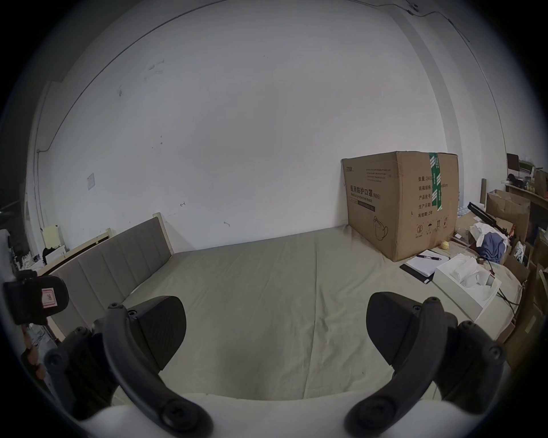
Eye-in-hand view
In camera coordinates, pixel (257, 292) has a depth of 63.4 cm.
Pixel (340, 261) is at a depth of 73.1 cm.
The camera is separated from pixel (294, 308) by 50.8 cm.
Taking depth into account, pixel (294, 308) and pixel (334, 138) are 109.5 cm apart.
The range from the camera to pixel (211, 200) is 114.8 cm.
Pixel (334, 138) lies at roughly 102.4 cm from the camera.
